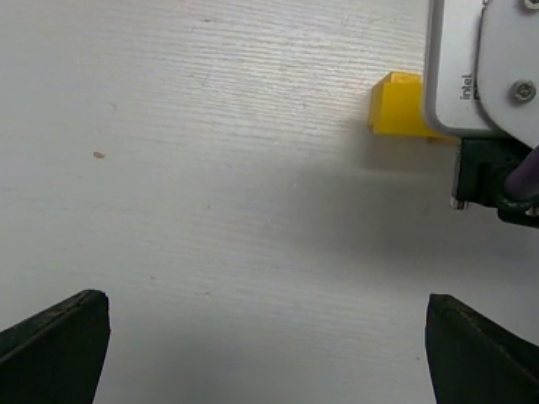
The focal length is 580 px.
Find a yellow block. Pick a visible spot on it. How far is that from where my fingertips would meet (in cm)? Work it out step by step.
Where the fingertips would meet: at (264, 306), depth ≈ 14.9 cm
Yellow block: at (394, 114), depth ≈ 28.4 cm
Ahead = object depth - fingertip depth = 28.4 - 14.9 = 13.5 cm
Right of the fingertips ≈ 6.0 cm
Down from the fingertips ≈ -7.9 cm
Total distance = sqrt(ahead^2 + right^2 + down^2) = sqrt(13.5^2 + 6.0^2 + (-7.9)^2) = 16.8 cm
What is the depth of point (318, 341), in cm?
35.7
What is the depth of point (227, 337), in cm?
35.4
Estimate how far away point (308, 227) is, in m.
0.350
